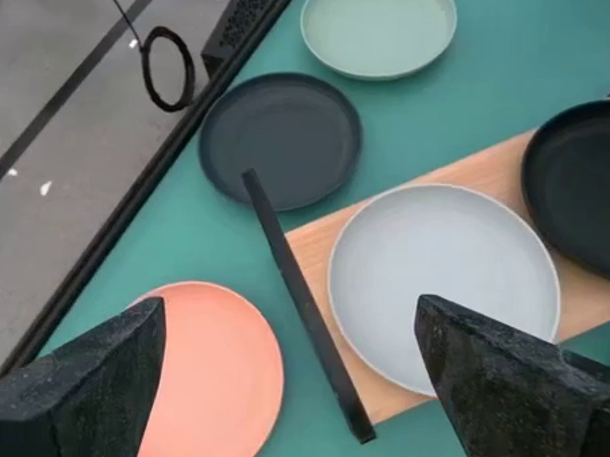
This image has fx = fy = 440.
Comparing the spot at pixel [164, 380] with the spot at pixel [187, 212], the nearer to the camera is the spot at pixel [164, 380].
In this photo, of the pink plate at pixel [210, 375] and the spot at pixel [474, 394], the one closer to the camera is the spot at pixel [474, 394].
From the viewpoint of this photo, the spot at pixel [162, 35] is 1.471 meters away.
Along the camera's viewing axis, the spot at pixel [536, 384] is 0.072 meters out.
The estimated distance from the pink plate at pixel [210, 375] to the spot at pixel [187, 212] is 0.190 meters.
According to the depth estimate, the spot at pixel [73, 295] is 0.463 meters from the camera.
